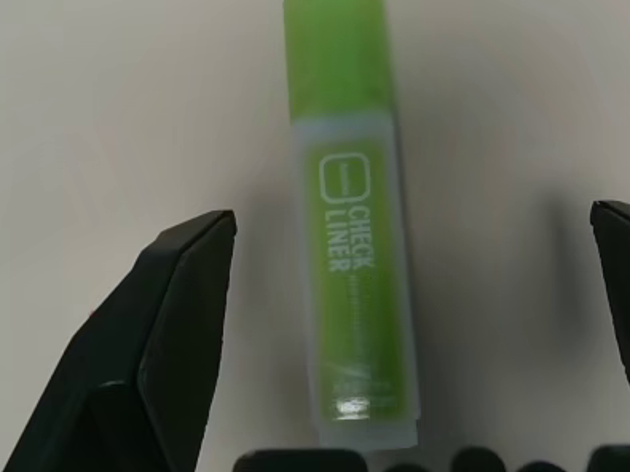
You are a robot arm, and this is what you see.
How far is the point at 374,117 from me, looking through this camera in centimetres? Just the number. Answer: 14.8
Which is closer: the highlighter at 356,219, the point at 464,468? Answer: point at 464,468
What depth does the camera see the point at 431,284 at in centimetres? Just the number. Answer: 15.0
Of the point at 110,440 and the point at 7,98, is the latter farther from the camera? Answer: Yes.
